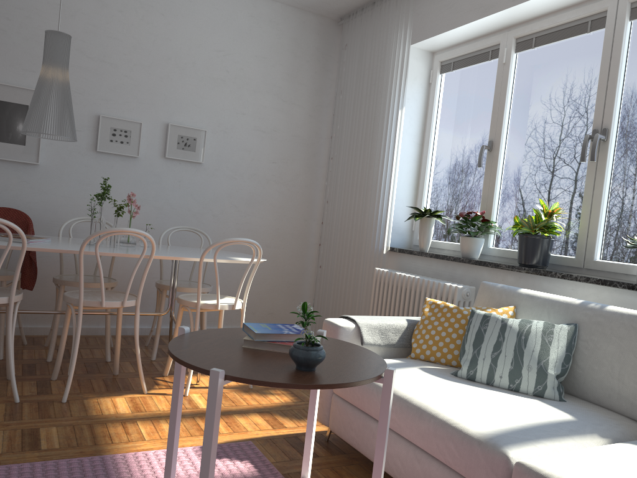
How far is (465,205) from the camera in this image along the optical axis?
3.85m

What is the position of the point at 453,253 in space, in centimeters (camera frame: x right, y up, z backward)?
(95, -3, -387)

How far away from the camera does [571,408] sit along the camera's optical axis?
81.3 inches

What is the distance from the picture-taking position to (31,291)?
13.3 ft

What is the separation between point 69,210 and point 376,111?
245 cm

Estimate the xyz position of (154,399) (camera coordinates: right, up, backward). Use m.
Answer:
(-0.89, -0.82, -3.00)

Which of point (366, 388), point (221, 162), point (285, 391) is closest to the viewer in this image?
point (366, 388)

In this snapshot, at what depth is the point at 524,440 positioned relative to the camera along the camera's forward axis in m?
1.74

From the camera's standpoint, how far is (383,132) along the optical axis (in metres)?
4.19

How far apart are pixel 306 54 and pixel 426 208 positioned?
1.85m

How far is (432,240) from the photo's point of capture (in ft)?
13.4

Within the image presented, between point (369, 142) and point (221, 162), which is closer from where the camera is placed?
point (369, 142)

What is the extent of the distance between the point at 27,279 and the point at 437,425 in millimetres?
3078

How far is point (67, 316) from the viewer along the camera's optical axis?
309cm

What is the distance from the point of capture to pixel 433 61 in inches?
167

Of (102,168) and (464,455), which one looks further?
(102,168)

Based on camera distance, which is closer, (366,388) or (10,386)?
(366,388)

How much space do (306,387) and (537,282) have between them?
206 centimetres

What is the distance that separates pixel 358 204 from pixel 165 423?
238 cm

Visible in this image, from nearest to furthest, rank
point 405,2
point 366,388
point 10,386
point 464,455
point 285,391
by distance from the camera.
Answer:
point 464,455 → point 366,388 → point 10,386 → point 285,391 → point 405,2

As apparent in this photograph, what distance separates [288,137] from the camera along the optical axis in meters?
4.92

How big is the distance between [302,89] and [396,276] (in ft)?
7.02

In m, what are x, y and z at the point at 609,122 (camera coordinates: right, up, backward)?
(1.53, 0.66, -2.89)
